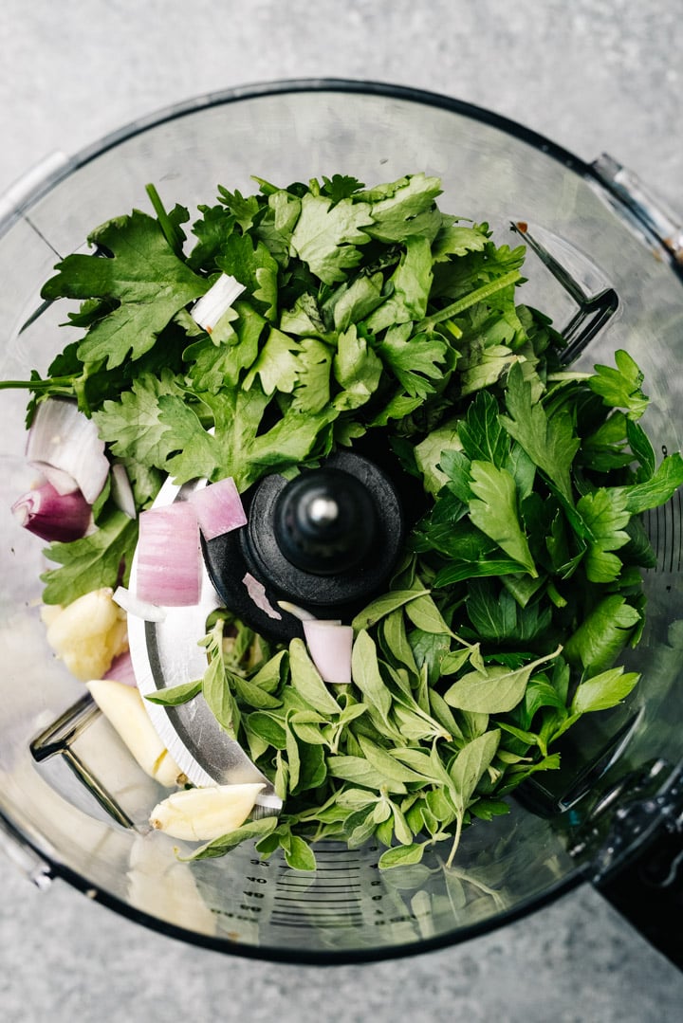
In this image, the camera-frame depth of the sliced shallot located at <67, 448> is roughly thirty-six centimetres.
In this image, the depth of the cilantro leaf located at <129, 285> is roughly thirty-three centimetres.
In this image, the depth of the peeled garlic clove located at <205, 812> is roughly thirty-four centimetres.
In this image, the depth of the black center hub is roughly thirty centimetres.
